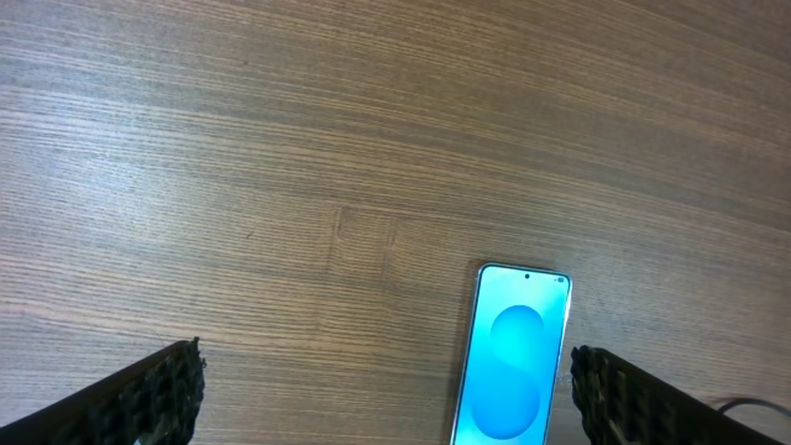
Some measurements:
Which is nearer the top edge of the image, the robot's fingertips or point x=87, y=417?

The robot's fingertips are closer to the top edge than point x=87, y=417.

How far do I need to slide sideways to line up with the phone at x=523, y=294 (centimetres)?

Lining my fingers up with the phone at x=523, y=294 takes a sideways move of 8.9 centimetres to the right.

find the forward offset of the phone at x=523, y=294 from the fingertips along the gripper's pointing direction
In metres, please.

The along-axis distance from the fingertips to the phone at x=523, y=294 works out to 0.157 metres.

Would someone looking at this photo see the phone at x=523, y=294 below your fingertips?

No.

